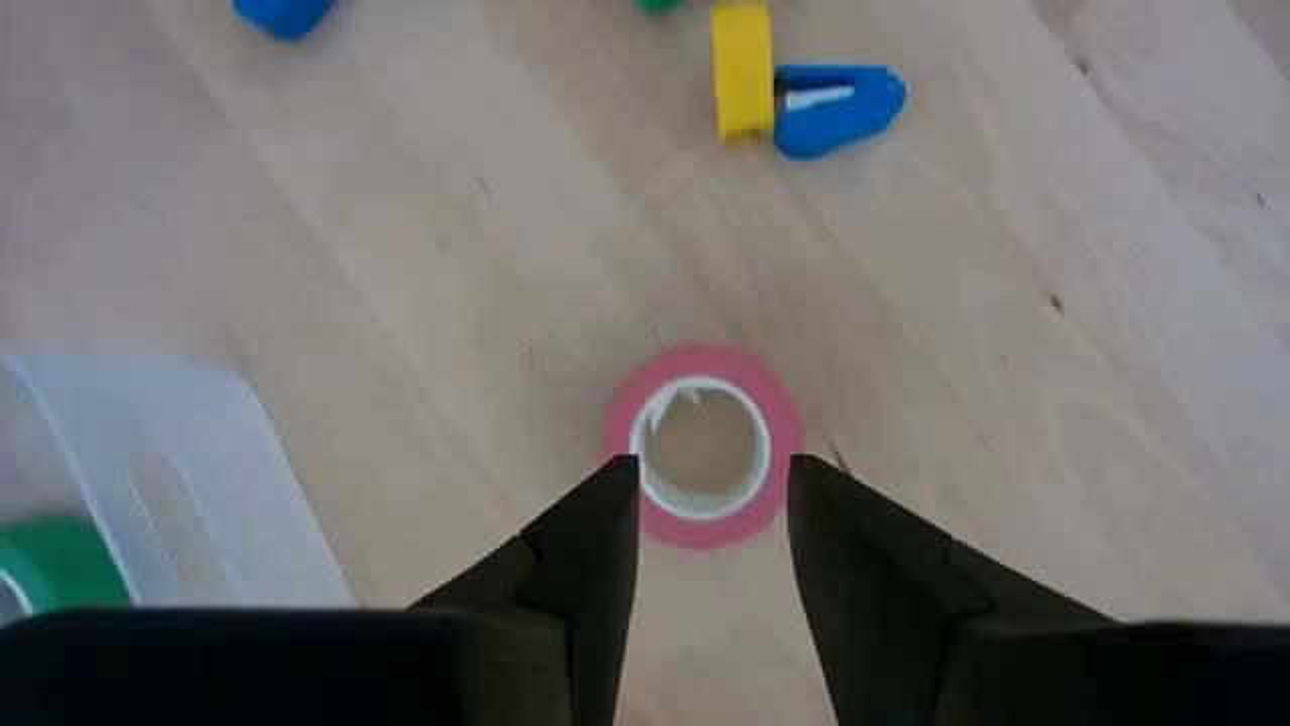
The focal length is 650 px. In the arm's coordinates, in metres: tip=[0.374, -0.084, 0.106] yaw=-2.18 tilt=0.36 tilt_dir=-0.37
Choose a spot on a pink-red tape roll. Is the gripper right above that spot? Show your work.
Pink-red tape roll: pixel (696, 366)
Going straight down, the gripper lands at: (713, 428)
Gap right in the image ≈ -0.005 m
Gap up in the image ≈ 0.021 m
Image right, in the arm's axes = (cos(yaw), sin(yaw)) = (cos(-2.18), sin(-2.18)) = (-0.572, -0.820)
Image up, in the arm's axes = (-sin(yaw), cos(yaw)) = (0.820, -0.572)
Move = gap right * image right + gap up * image up = -0.005 * (-0.572, -0.820) + 0.021 * (0.820, -0.572) = (0.020, -0.008) m
Target = tip + move = (0.374, -0.084) + (0.020, -0.008) = (0.394, -0.092) m
Distance to move = sqrt(0.020^2 + (-0.008)^2) = 0.022 m
Lined up (within 0.02 m)? 0.022 >= 0.02, so no
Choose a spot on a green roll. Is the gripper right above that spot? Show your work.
Green roll: pixel (61, 573)
Going straight down, the gripper lands at: (713, 428)
Gap right in the image ≈ -0.217 m
Gap up in the image ≈ -0.048 m
Image right, in the arm's axes = (cos(yaw), sin(yaw)) = (cos(-2.18), sin(-2.18)) = (-0.572, -0.820)
Image up, in the arm's axes = (-sin(yaw), cos(yaw)) = (0.820, -0.572)
Move = gap right * image right + gap up * image up = -0.217 * (-0.572, -0.820) + (-0.048) * (0.820, -0.572) = (0.085, 0.205) m
Target = tip + move = (0.374, -0.084) + (0.085, 0.205) = (0.459, 0.121) m
Distance to move = sqrt(0.085^2 + 0.205^2) = 0.222 m
Lined up (within 0.02 m)? 0.222 >= 0.02, so no
